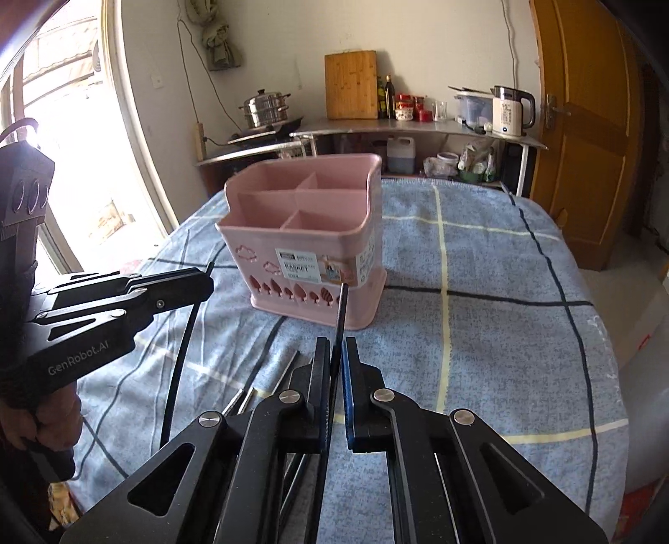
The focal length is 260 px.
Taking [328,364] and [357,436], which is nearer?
[357,436]

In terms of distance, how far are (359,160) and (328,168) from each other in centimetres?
3.5

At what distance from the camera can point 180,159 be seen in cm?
113.3

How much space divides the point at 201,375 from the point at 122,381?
5.08 inches

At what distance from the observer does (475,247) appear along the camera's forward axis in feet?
1.002

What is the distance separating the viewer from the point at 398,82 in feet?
3.571

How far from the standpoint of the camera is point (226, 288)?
1.043 ft

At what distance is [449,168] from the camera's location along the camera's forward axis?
3.926 feet

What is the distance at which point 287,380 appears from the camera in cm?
21.2

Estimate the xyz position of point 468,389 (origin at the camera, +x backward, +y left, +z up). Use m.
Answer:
(-0.176, -0.111, -0.089)

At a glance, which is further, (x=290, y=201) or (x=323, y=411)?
(x=290, y=201)

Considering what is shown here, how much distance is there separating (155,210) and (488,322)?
1.532m

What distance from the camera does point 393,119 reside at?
1156 mm

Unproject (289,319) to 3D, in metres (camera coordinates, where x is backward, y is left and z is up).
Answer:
(-0.268, 0.045, -0.040)

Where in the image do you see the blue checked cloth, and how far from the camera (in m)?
(480, 334), 0.212 m

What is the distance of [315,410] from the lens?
74 millimetres

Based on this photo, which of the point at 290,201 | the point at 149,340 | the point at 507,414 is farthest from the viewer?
the point at 149,340

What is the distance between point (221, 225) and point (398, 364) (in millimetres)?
209
